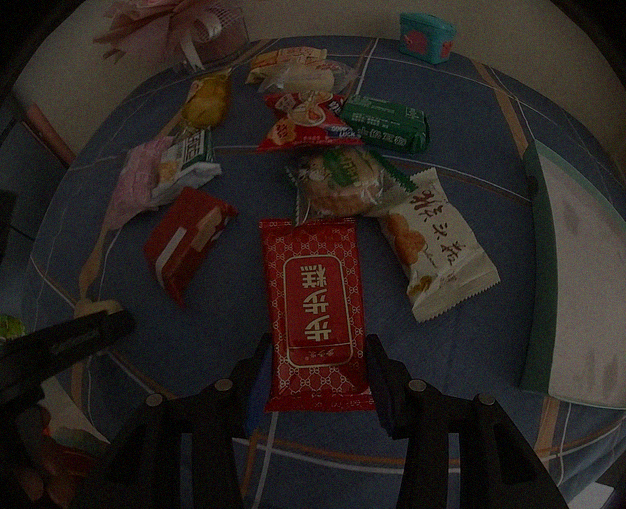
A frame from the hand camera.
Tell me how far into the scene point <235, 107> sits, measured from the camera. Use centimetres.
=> 22 centimetres
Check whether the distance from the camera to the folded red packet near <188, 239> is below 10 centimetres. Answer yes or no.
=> no
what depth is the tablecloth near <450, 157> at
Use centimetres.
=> 16 centimetres
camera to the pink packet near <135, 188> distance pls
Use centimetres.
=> 16 centimetres
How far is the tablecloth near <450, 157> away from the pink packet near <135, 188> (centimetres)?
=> 27 centimetres
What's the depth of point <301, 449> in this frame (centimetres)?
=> 11 centimetres
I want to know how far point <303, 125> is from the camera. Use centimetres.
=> 14 centimetres
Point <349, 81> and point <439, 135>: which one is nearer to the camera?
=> point <439, 135>
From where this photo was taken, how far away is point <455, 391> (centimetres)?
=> 11 centimetres
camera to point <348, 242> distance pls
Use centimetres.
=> 13 centimetres
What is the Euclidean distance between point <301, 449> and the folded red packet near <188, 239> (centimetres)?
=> 15 centimetres
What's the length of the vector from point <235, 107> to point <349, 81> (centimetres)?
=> 13 centimetres
